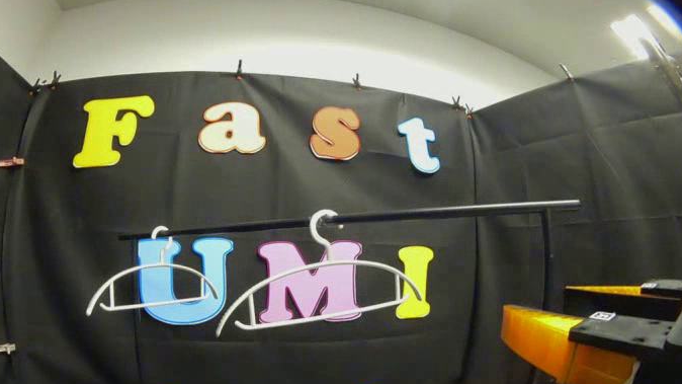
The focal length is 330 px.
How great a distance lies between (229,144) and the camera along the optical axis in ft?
3.564

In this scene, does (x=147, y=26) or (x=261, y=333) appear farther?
(x=147, y=26)

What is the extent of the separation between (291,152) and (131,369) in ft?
3.344

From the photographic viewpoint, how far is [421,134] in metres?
1.414

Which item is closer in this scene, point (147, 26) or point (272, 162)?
point (272, 162)

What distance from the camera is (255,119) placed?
115.3 cm

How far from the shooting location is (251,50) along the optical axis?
1.449m

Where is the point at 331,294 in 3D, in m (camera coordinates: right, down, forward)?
(-0.023, 0.363, 0.973)

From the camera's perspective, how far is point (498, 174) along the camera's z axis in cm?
137.5

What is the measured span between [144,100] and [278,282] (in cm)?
88.5

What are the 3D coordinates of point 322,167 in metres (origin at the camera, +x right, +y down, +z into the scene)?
(-0.066, -0.102, 1.195)

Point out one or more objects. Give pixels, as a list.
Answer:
- black rail (432, 212)

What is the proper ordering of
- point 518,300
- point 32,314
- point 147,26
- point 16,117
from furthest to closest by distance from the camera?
1. point 147,26
2. point 518,300
3. point 16,117
4. point 32,314

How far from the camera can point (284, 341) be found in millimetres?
890

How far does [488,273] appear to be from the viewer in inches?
50.48

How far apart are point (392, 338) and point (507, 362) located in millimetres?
580

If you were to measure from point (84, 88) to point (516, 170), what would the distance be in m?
1.789

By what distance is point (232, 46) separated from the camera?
142.7 cm
